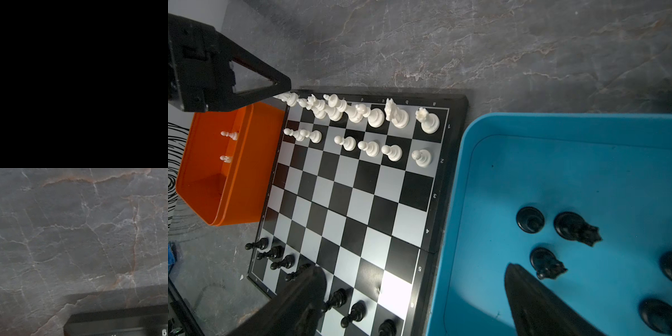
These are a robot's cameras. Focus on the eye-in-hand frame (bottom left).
> Compute the depth of pixel x=144, y=308 in camera coordinates. In cm, please. Just the number.
13.0
> Checking: how far is pixel x=125, y=182 from my camera right now (cm)? Just the number.
12.9
> Checking: how far is pixel x=80, y=176 from my camera right now (cm)? Just the number.
13.7
> distance pixel x=144, y=308 and pixel x=125, y=182
In cm, please. Just the number.
7.9
> Work out how far pixel x=80, y=176 is from pixel x=10, y=241. In cm, please. Just the number.
6.0
> Tell me the distance between the camera and pixel x=10, y=241. In cm, please. Just the number.
15.4
